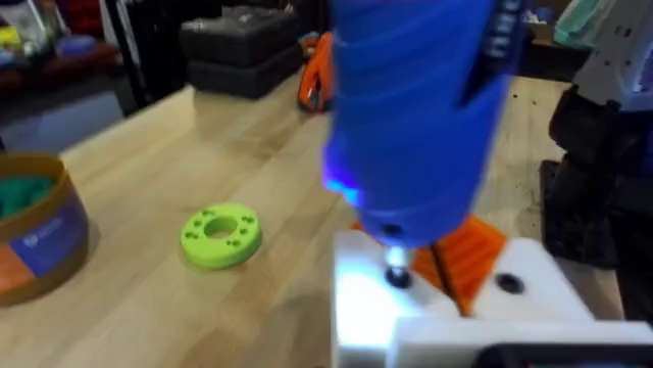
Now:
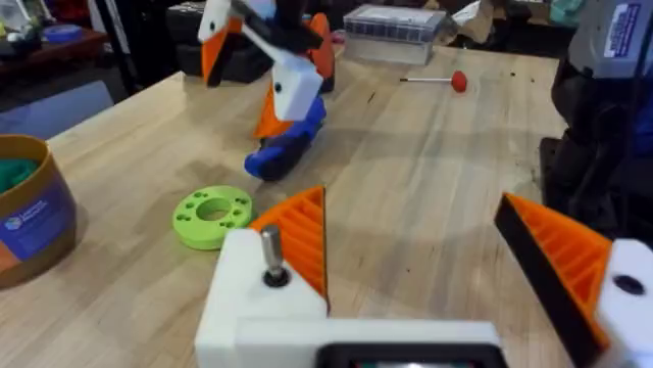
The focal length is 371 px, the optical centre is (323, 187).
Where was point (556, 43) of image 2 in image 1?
[559, 61]
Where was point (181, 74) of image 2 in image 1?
[191, 89]
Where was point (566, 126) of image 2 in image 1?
[566, 151]
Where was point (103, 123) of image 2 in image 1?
[115, 138]
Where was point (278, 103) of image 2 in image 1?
moved
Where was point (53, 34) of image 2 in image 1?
[67, 44]
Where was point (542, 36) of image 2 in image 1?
[545, 54]
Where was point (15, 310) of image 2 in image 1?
[30, 324]
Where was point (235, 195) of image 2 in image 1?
[241, 213]
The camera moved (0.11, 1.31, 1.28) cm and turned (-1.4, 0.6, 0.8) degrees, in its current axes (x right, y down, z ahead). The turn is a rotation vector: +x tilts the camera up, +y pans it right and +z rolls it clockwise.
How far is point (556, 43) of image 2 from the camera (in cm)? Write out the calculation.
Same point in image 1: (559, 61)
Lens distortion: small
Corrected for the turn = (559, 61) rotated by (1.4, -0.6, -0.8) degrees = (554, 48)
Shift in y = 48 - 43 = 5 px, too small to triangulate
Estimated depth ~ 121.3 cm
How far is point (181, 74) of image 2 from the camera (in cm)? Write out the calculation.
Same point in image 1: (191, 89)
Lens distortion: small
Corrected for the turn = (191, 89) rotated by (1.4, -0.6, -0.8) degrees = (184, 81)
Shift in y = 81 - 74 = 7 px, too small to triangulate
Estimated depth ~ 77.3 cm
